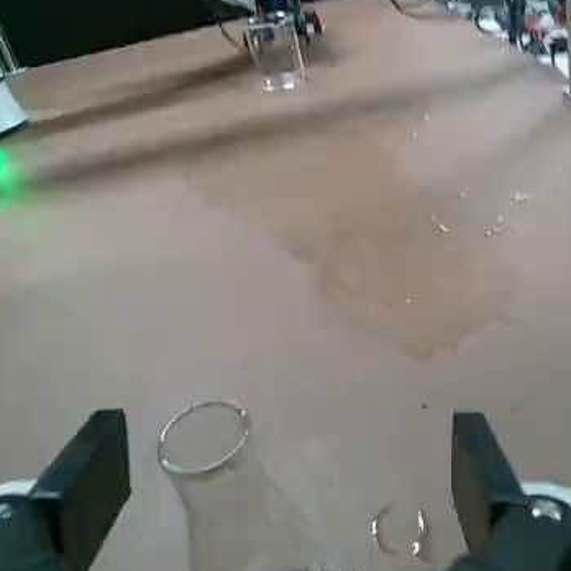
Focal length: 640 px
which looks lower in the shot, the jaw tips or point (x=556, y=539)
Point (x=556, y=539)
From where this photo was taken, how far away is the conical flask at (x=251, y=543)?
0.352m
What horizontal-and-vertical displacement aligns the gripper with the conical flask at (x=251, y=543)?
Left by 0.035m, then down by 0.158m
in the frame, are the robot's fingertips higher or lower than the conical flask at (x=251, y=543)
Higher
